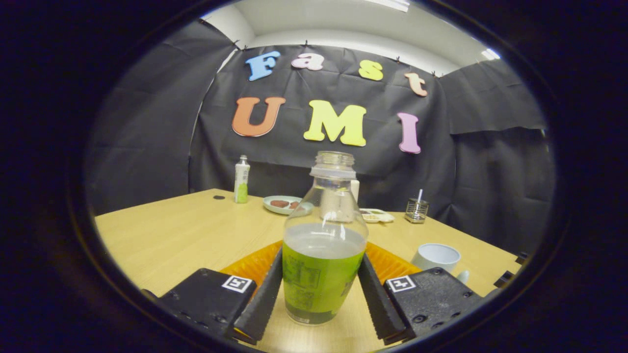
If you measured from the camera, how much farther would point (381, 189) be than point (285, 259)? 71.6 cm.
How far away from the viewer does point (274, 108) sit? 80.9 cm.
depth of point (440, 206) 82.4 cm.
